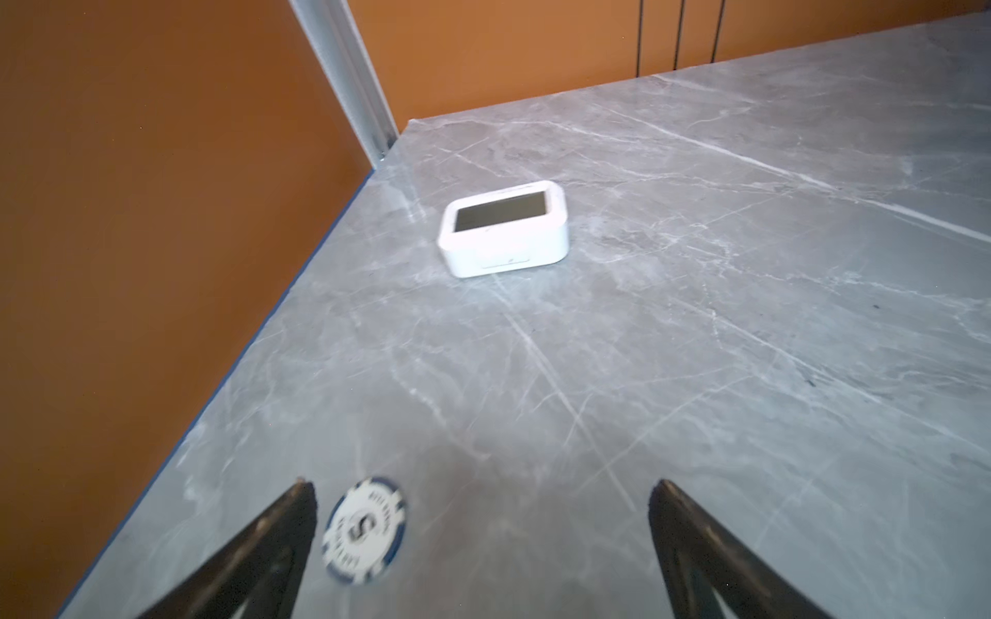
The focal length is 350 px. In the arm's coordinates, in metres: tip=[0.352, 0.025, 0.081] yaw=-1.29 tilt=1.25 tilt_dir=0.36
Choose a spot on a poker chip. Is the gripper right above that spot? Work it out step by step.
Poker chip: at (366, 523)
Going straight down, the gripper lands at: (519, 557)
Offset right in the image ≈ -0.071 m
Offset up in the image ≈ 0.016 m
Image right, in the arm's axes = (cos(yaw), sin(yaw)) = (cos(-1.29), sin(-1.29)) = (0.277, -0.961)
Image up, in the arm's axes = (-sin(yaw), cos(yaw)) = (0.961, 0.277)
Move = offset right × image right + offset up × image up = -0.071 × (0.277, -0.961) + 0.016 × (0.961, 0.277) = (-0.004, 0.073) m
Goal = tip + move = (0.352, 0.025) + (-0.004, 0.073) = (0.348, 0.098) m
Distance to move = √((-0.004)² + 0.073²) = 0.073 m
Lined up (within 0.02 m)? 0.073 ≥ 0.02, so no
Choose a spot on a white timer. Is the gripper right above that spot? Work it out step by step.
White timer: at (504, 230)
Going straight down, the gripper lands at: (519, 557)
Offset right in the image ≈ 0.009 m, after correcting for the viewing angle (in raw pixels, the point is left of the landing spot)
Offset up in the image ≈ 0.160 m
Image right, in the arm's axes = (cos(yaw), sin(yaw)) = (cos(-1.29), sin(-1.29)) = (0.277, -0.961)
Image up, in the arm's axes = (-sin(yaw), cos(yaw)) = (0.961, 0.277)
Move = offset right × image right + offset up × image up = 0.009 × (0.277, -0.961) + 0.160 × (0.961, 0.277) = (0.156, 0.036) m
Goal = tip + move = (0.352, 0.025) + (0.156, 0.036) = (0.508, 0.061) m
Distance to move = √(0.156² + 0.036²) = 0.160 m
Lined up (within 0.02 m)? 0.160 ≥ 0.02, so no
